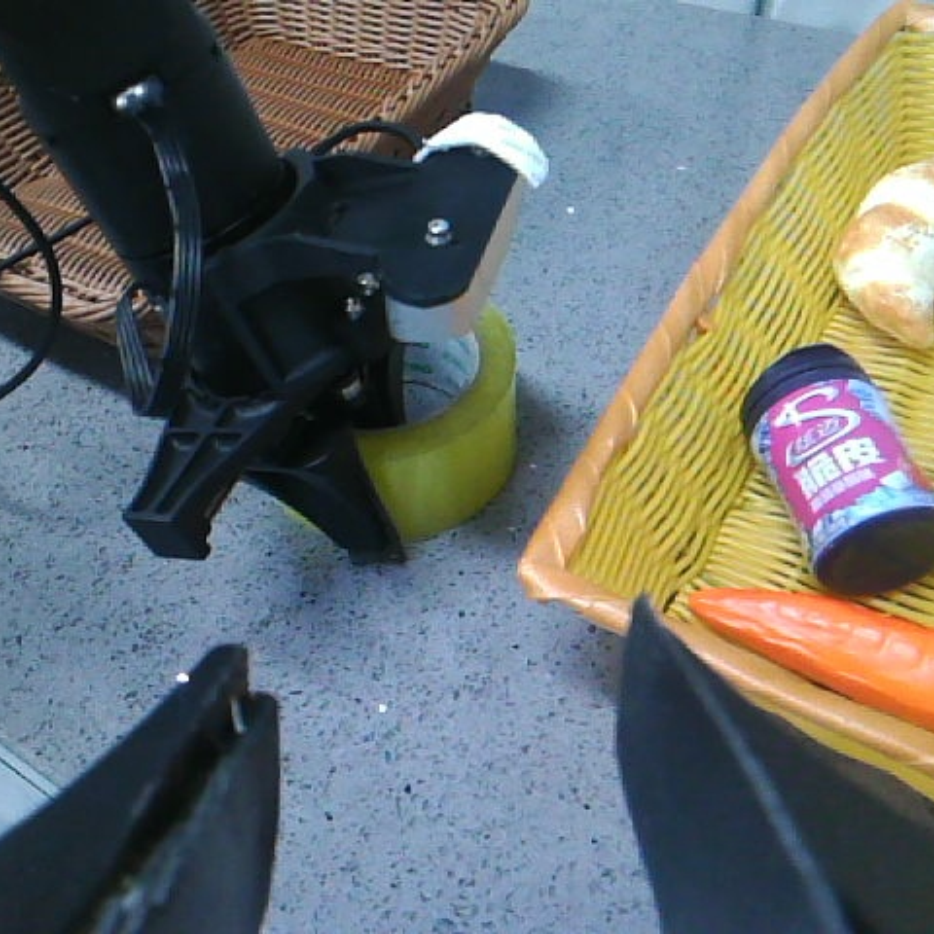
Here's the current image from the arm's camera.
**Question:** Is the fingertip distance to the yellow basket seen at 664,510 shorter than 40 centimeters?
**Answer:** Yep.

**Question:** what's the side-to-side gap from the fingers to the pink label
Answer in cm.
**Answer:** 13.2 centimeters to the right.

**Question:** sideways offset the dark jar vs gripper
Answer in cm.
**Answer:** 13.8 centimeters to the right.

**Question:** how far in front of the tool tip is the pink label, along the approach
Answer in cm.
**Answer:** 20.8 centimeters.

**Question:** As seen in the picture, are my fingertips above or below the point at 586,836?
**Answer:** Above.

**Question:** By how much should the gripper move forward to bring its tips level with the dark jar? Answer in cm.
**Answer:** 17.7 centimeters.

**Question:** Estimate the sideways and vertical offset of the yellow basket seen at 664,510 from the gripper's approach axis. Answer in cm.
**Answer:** 7.9 centimeters to the right and 6.7 centimeters down.

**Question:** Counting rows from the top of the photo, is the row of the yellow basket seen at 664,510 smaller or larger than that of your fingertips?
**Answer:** Smaller.

